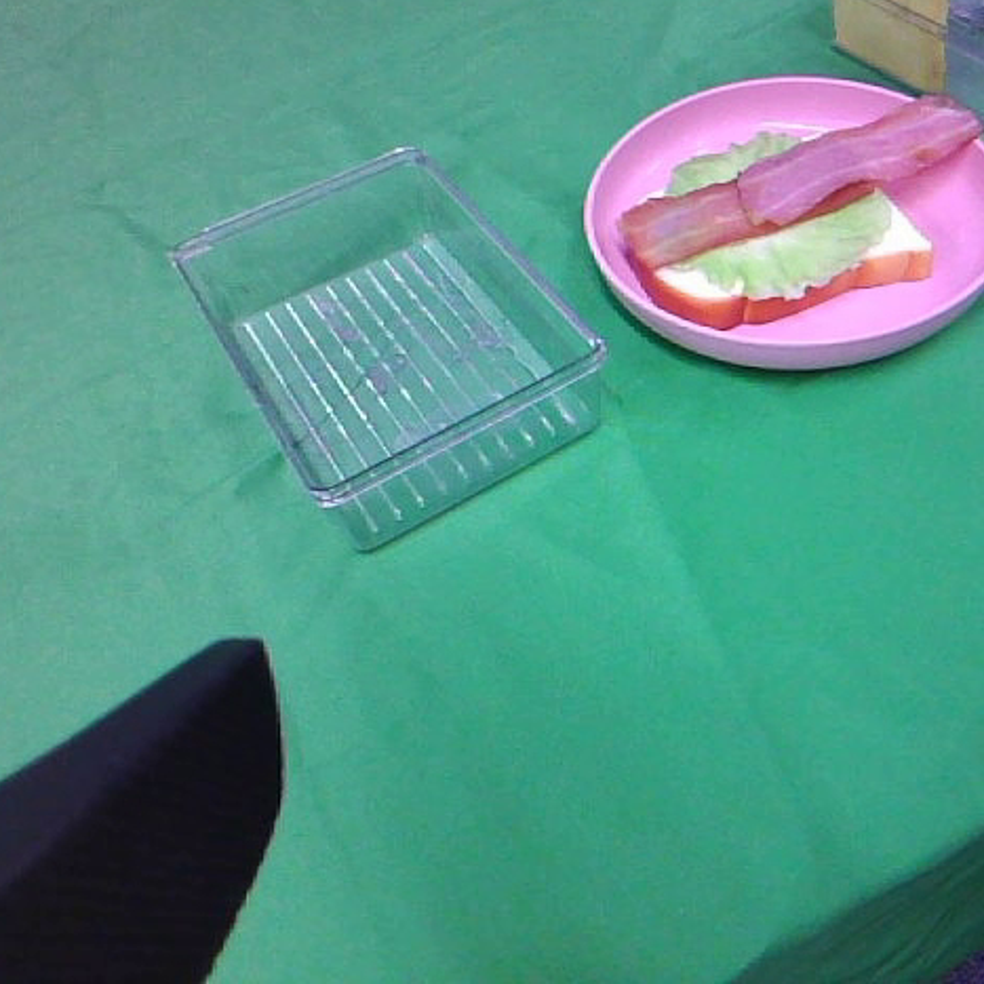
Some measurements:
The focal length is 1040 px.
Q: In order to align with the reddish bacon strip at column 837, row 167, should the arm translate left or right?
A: Hmm, right.
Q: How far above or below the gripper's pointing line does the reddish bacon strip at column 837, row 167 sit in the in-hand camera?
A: You need 11 mm up.
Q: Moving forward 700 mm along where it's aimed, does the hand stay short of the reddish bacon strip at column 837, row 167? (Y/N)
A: N.
